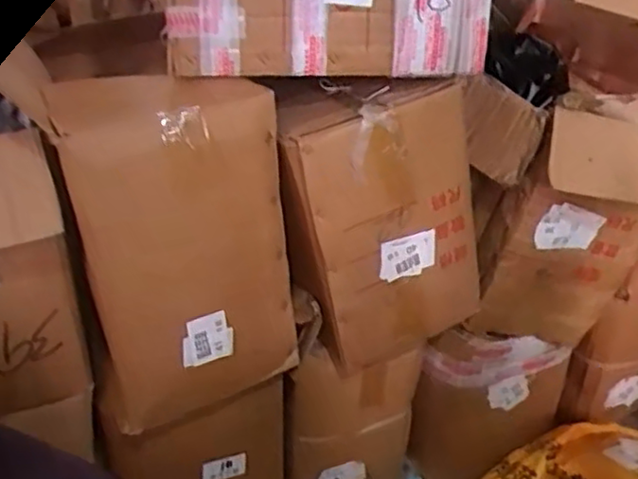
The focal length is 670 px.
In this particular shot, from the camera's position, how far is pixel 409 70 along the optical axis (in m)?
1.00

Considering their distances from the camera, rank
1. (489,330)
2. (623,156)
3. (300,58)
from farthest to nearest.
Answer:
(489,330) > (623,156) > (300,58)

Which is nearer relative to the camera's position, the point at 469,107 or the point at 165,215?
the point at 165,215

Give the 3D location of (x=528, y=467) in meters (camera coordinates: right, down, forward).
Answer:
(0.408, 0.443, 1.311)

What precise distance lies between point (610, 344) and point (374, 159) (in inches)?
31.79

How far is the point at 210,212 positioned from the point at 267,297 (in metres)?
0.19

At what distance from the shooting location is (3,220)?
861 mm

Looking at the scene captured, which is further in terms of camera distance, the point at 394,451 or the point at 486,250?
the point at 394,451

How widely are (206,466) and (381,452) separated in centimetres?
39.8

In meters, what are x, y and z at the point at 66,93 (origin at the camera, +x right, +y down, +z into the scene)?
(-0.319, -0.185, 0.851)

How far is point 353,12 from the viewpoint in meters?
0.95

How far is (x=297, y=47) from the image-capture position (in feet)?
3.13

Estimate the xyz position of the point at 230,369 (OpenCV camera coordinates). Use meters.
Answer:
(-0.136, 0.200, 1.035)

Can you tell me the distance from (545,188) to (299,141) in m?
0.47

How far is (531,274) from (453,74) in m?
0.42

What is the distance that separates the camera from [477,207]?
1.26m

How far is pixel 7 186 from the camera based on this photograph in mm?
847

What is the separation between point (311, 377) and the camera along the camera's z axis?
119.3 cm

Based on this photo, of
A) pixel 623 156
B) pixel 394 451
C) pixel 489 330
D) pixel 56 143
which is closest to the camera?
pixel 56 143

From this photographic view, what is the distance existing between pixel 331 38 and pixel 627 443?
966 millimetres

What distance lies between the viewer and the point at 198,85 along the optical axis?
92.5 centimetres

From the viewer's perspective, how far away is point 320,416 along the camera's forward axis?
1269 millimetres

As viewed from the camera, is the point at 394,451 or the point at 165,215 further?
the point at 394,451
